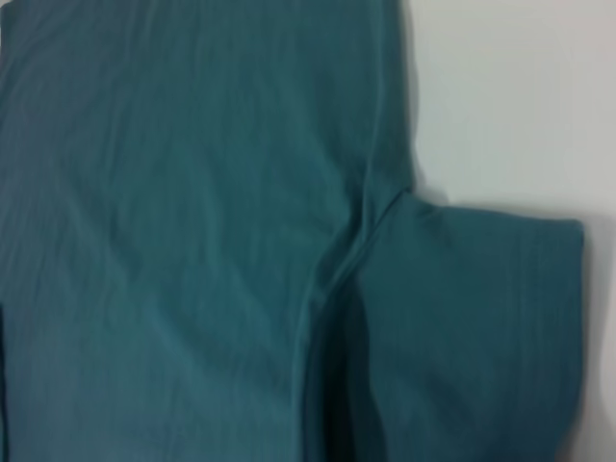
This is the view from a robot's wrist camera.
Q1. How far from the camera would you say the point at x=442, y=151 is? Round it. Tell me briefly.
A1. Close to 26cm.

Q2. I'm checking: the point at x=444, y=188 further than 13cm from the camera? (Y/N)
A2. Y

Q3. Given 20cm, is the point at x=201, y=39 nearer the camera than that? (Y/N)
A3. N

